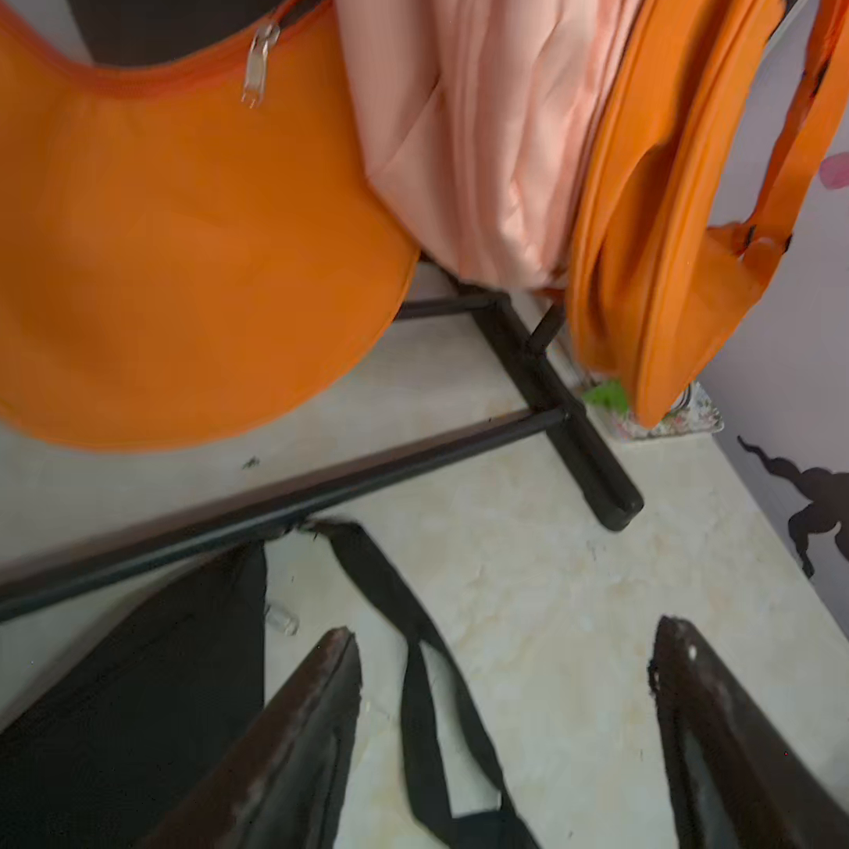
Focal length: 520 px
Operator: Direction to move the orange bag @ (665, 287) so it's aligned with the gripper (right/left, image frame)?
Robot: left
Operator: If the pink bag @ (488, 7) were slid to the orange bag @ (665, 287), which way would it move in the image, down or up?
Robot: down
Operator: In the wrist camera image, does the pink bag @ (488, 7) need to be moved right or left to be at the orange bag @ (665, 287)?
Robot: right
